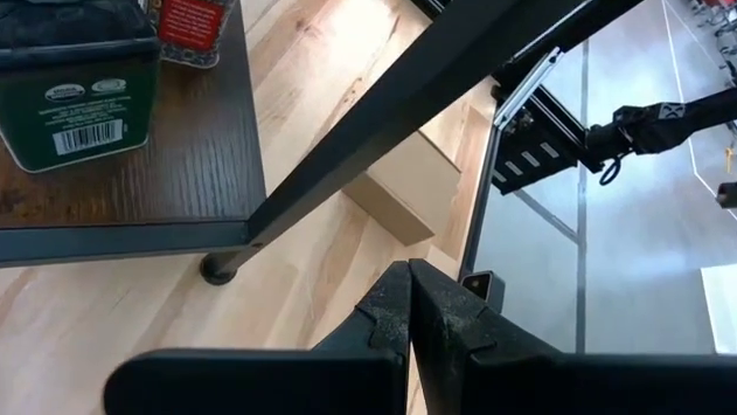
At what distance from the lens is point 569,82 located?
266.9 centimetres

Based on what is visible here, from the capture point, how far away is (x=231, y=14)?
0.280 metres

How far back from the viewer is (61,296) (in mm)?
258

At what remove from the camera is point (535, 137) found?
2.443 ft

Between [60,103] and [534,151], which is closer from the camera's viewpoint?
[60,103]

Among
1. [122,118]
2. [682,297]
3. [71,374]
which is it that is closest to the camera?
[122,118]

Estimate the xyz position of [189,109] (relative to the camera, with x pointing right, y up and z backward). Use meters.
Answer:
(-0.112, 0.062, -0.237)

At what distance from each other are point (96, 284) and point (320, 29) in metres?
0.379

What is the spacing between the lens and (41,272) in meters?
0.257

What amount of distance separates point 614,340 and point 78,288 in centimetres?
237.0

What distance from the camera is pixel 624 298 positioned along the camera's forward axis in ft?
7.139

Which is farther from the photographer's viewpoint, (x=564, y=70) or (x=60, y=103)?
(x=564, y=70)

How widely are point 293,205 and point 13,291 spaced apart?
21.8cm

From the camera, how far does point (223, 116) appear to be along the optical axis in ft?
0.816

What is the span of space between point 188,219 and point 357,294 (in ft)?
0.694

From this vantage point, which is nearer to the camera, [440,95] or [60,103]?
[440,95]

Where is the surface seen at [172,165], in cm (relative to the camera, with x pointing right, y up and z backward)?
(-11.4, 2.5, -22.0)

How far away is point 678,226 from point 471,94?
3342 mm

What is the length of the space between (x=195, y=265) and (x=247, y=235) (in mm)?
114

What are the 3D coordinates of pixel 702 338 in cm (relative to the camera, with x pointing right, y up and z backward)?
(229.9, -90.0, -256.4)

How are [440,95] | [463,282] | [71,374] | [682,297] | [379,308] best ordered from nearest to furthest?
1. [379,308]
2. [440,95]
3. [71,374]
4. [463,282]
5. [682,297]

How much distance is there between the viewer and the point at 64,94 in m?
0.152

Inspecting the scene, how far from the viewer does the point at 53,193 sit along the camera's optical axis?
184 mm
